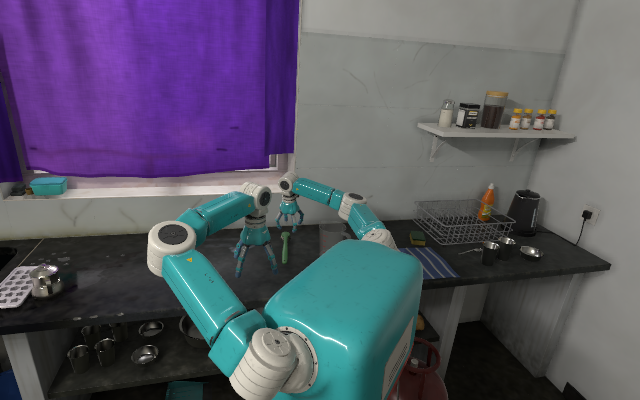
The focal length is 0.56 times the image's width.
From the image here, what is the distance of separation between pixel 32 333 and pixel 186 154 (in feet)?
2.92

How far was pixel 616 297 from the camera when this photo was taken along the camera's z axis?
5.695ft

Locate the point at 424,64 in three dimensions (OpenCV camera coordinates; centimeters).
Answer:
(50.8, -65.8, 177.6)

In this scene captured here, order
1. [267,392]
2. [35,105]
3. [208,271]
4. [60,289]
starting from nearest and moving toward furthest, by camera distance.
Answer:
[267,392]
[208,271]
[60,289]
[35,105]

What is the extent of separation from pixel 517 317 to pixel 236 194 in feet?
6.75

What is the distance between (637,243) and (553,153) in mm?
618

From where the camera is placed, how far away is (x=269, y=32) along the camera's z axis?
5.112 feet

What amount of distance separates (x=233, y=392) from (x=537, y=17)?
2465 millimetres

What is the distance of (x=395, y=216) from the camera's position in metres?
2.06

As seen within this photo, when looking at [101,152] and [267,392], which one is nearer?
[267,392]

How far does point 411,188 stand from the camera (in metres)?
2.02

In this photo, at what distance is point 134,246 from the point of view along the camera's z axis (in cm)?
161.8

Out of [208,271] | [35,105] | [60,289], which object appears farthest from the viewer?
[35,105]

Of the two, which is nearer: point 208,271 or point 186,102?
point 208,271

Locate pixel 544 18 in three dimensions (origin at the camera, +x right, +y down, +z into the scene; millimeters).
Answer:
(1136, -919, 1850)

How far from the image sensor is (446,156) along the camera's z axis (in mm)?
2000

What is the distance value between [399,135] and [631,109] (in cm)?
102.3

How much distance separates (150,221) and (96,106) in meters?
0.55

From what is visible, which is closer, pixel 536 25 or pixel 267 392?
pixel 267 392

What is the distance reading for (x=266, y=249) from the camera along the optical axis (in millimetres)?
1033

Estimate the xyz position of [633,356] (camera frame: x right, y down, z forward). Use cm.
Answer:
(143.3, 71.5, 167.1)

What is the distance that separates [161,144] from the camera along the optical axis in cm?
165.9

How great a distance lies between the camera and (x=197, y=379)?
196.4 cm
